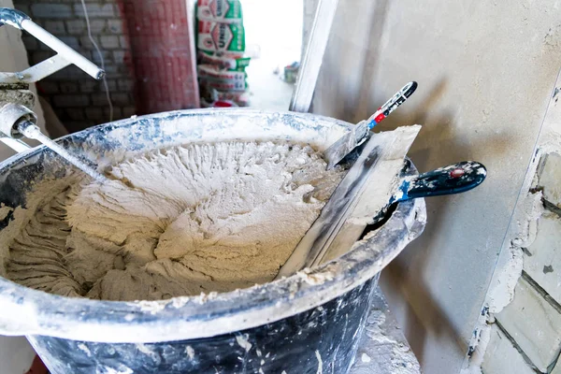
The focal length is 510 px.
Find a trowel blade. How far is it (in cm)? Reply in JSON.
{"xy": [350, 196], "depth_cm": 81.2}
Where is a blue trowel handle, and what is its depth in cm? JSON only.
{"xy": [443, 180], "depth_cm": 67.8}
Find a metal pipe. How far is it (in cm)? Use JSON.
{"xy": [62, 49], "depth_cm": 81.0}
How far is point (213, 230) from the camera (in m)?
0.796
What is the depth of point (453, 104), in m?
0.919
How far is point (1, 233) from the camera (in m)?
0.764
